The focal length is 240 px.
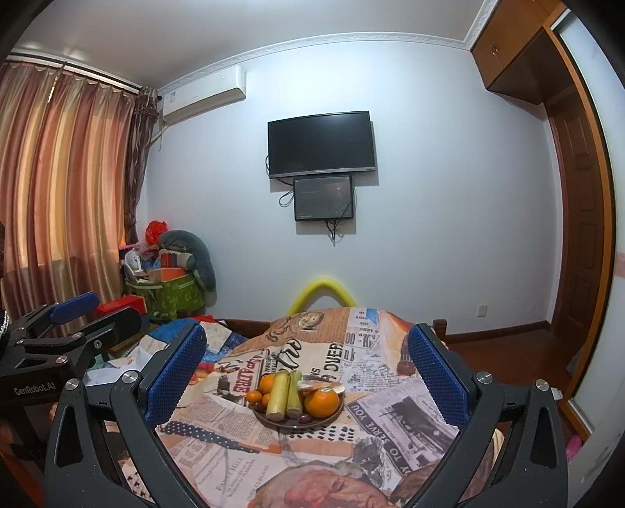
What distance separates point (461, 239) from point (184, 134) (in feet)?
7.960

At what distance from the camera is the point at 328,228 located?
5.403 ft

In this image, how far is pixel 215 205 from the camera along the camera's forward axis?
1803mm

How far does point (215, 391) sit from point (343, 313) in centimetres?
53.7

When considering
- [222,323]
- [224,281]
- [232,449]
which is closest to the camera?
[232,449]

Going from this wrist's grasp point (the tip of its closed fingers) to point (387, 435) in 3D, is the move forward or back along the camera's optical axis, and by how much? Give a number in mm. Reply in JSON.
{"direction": "forward", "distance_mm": 201}

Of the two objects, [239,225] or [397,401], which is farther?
[239,225]

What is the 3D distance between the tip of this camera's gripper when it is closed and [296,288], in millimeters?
1645

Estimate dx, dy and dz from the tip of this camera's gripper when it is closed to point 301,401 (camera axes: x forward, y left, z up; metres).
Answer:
(0.289, 0.010, -0.243)

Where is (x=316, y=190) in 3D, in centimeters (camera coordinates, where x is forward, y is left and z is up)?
(154.8, -6.9, 45.1)

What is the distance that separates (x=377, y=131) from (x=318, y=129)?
0.409 metres

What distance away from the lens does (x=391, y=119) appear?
55.99 inches

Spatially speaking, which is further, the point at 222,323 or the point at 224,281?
the point at 224,281

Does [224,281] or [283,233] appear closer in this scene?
[283,233]

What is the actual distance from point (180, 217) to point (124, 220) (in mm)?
563

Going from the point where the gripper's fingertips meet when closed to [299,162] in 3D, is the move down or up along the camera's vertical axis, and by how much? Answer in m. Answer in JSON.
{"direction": "up", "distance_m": 0.686}

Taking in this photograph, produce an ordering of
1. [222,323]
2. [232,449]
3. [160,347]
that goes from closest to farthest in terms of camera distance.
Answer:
[232,449], [160,347], [222,323]

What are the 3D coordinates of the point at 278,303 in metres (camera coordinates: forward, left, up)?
(1.810, 0.207, -0.333)

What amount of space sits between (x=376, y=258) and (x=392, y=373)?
1.144m

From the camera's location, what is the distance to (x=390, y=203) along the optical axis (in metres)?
1.529

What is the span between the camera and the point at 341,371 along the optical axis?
59.2 cm

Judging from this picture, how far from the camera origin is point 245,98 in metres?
1.614

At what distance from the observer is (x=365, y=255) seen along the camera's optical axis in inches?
63.93

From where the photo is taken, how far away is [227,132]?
169.3 centimetres

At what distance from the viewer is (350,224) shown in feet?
5.284

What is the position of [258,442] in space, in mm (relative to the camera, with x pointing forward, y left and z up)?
(334, 85, -328)

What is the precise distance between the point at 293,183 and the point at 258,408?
4.726 ft
